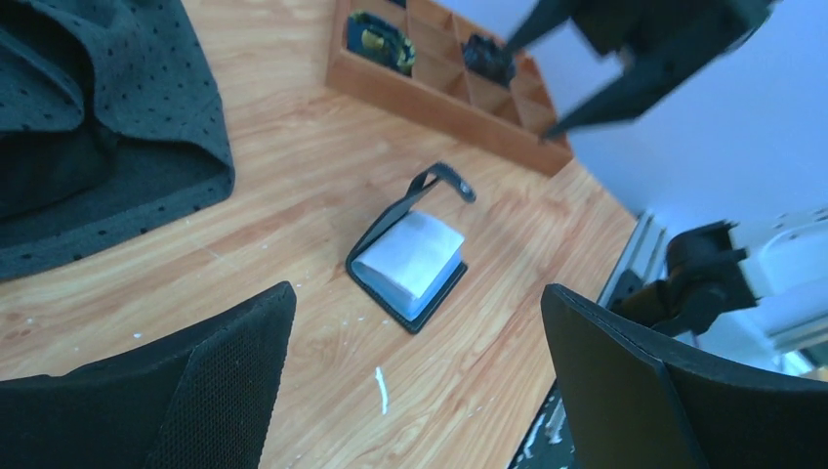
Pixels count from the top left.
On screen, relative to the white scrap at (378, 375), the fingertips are higher.
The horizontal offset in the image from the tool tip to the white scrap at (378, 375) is 3.2 cm to the left.
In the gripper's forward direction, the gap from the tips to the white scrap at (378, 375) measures 4.1 cm.
